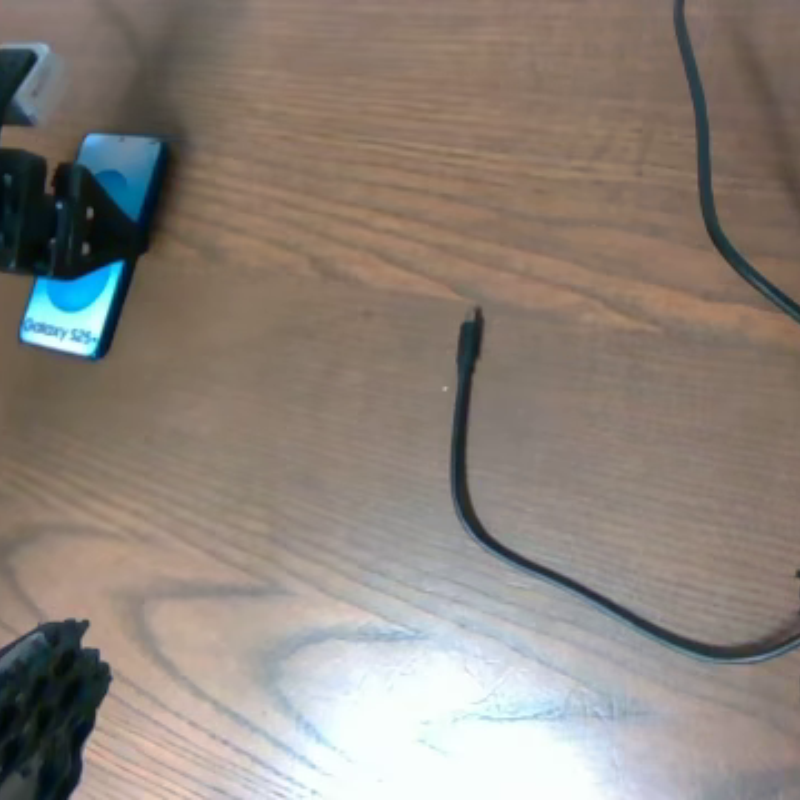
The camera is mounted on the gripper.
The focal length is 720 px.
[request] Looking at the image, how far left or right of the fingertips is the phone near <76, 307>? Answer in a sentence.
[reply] It comes to 0.23 metres left.
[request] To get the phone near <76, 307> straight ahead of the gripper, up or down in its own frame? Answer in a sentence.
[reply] It's down in the gripper's frame.
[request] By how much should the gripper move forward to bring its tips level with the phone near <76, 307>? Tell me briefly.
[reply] Approximately 0.38 metres.
